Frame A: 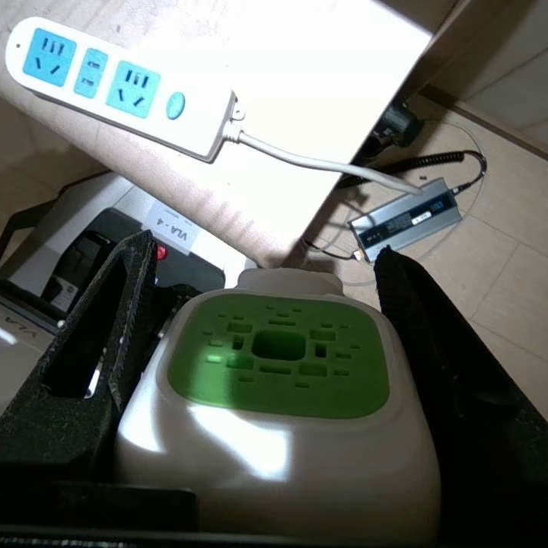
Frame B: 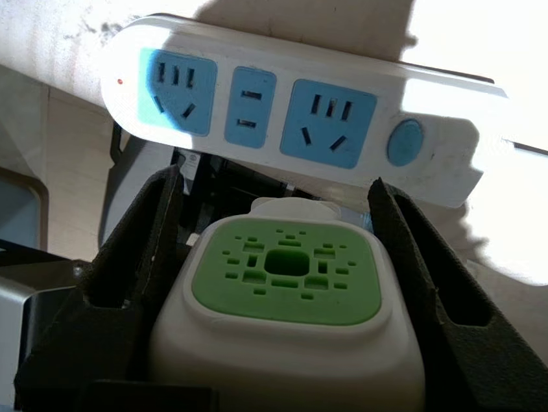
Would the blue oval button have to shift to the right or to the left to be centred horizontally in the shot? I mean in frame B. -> left
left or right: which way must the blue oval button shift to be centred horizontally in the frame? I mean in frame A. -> right
